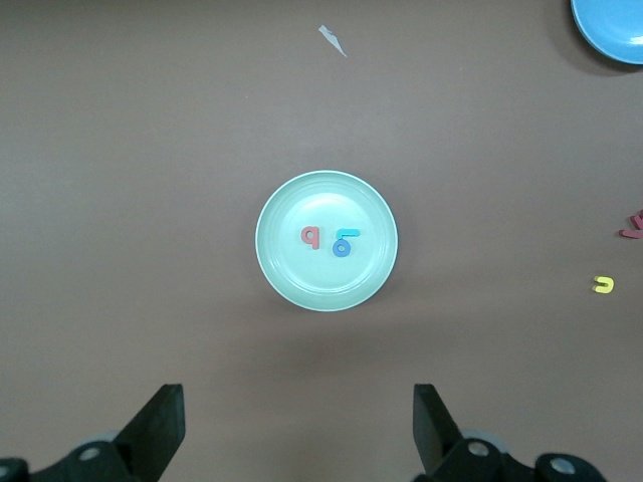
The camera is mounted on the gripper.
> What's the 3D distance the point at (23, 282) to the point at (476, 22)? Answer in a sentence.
The estimated distance from the point at (476, 22) to the point at (23, 282) is 758 millimeters.
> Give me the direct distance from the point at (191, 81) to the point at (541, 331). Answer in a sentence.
Measured point to point, the point at (191, 81) and the point at (541, 331) are 622 millimeters apart.
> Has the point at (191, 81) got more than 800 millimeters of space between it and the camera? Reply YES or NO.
NO
